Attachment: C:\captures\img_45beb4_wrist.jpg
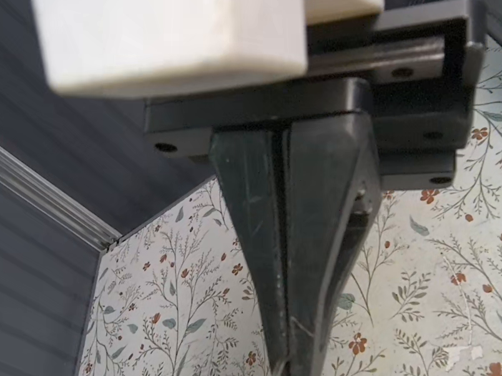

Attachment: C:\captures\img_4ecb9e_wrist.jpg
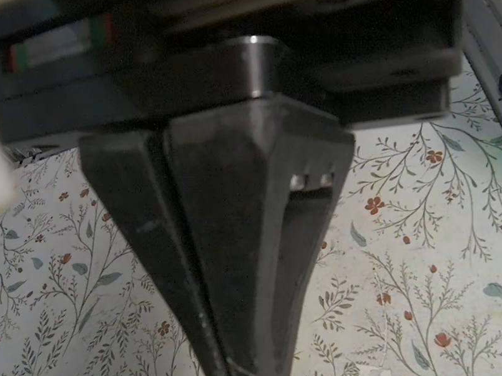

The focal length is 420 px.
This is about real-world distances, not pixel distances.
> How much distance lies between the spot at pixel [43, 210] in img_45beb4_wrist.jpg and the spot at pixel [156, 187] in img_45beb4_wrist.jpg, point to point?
About 0.220 m.
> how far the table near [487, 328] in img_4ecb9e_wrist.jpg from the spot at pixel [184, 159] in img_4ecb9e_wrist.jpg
About 0.338 m.
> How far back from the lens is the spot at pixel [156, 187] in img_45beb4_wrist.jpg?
About 0.832 m.
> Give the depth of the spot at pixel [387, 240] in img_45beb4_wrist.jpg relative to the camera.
About 0.440 m.
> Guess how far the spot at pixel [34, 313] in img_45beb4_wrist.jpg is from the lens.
About 0.676 m.
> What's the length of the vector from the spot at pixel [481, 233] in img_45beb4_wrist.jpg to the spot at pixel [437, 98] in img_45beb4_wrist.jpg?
About 0.300 m.
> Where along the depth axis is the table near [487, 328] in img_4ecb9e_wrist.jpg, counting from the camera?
About 0.328 m.
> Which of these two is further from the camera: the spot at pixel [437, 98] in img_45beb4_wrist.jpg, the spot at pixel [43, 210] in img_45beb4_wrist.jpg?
The spot at pixel [43, 210] in img_45beb4_wrist.jpg.
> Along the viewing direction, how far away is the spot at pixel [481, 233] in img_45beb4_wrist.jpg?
About 0.384 m.
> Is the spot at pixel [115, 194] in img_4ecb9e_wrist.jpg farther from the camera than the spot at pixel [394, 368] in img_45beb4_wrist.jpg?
No.
